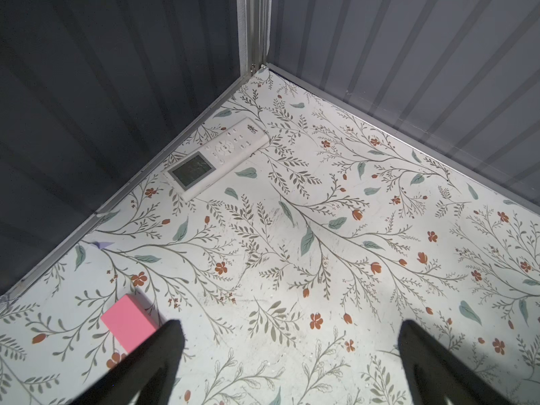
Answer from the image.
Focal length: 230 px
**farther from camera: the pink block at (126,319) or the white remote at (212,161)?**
the white remote

